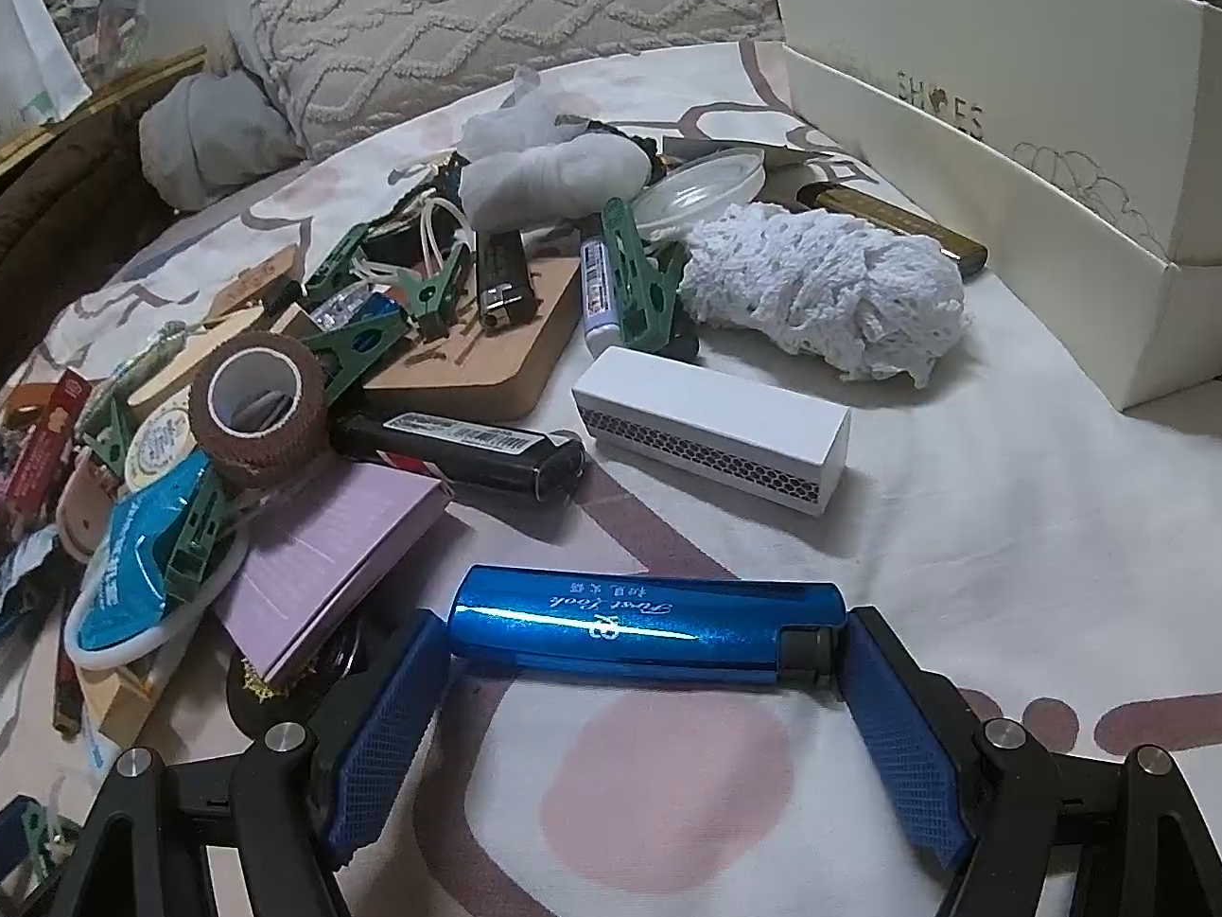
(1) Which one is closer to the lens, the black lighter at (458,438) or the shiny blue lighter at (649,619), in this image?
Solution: The shiny blue lighter
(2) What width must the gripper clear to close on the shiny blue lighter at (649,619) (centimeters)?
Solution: ~2.0 cm
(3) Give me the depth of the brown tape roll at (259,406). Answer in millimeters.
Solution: ~139 mm
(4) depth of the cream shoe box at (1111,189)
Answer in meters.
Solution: ~0.105 m
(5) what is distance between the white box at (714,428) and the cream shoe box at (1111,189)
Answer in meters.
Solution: ~0.129 m
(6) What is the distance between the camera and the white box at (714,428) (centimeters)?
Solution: ~12.5 cm
